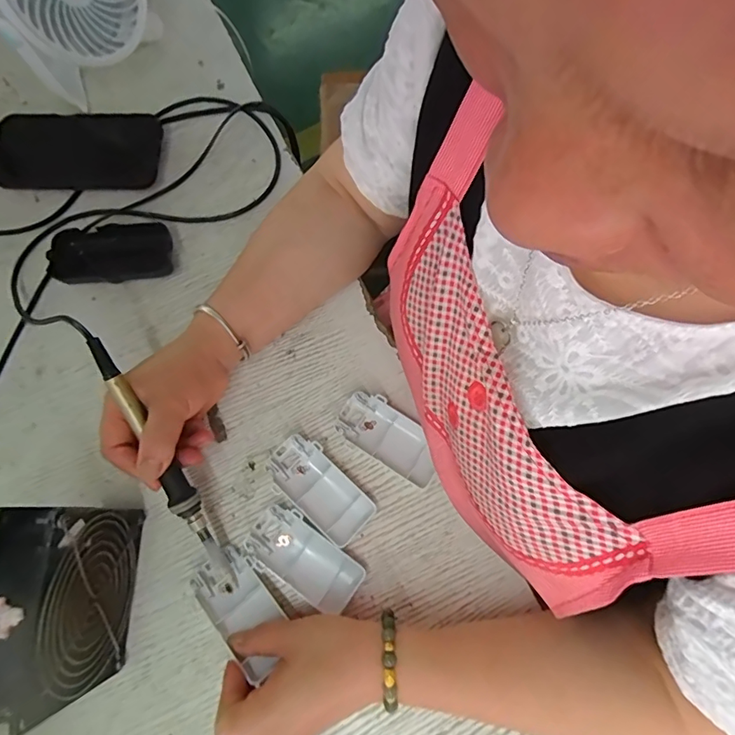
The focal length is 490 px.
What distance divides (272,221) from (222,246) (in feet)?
0.270

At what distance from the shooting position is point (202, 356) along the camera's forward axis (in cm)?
37.0

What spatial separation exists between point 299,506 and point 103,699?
7.89 inches

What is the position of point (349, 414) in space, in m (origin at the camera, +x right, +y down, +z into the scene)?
(-0.016, 0.041, 0.424)

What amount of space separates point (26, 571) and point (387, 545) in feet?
0.804

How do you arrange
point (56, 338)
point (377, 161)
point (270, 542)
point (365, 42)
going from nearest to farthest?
point (377, 161), point (270, 542), point (56, 338), point (365, 42)

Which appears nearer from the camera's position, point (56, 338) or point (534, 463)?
point (534, 463)

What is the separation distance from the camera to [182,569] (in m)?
0.389

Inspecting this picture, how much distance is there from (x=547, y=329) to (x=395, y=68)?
0.605 feet

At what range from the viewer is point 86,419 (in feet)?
1.376

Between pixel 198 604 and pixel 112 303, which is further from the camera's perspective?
pixel 112 303

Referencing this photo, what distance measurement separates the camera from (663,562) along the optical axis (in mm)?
211

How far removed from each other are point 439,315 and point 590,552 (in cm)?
15.4

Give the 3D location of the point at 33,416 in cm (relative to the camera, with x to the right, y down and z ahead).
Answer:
(-28.8, 4.2, 41.8)

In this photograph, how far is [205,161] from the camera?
0.493m

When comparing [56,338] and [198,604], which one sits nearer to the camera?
[198,604]

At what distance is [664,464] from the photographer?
20.4cm

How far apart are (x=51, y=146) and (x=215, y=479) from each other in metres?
0.378

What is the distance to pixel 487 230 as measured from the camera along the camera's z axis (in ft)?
0.846

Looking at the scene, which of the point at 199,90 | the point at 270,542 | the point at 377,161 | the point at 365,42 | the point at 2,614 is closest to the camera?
the point at 2,614

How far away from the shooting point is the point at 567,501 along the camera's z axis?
238 millimetres

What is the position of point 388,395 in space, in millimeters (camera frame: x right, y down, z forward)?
(19, 25, 429)

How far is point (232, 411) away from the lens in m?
0.425
